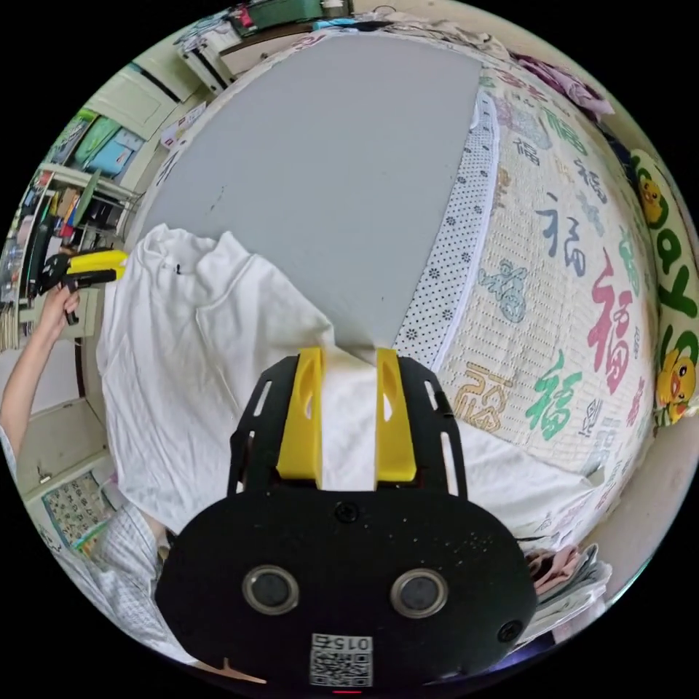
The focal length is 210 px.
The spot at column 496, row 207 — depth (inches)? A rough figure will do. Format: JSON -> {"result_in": 8}
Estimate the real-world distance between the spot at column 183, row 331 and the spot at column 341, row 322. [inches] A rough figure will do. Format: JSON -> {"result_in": 9}
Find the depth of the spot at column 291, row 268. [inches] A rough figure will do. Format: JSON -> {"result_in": 8}
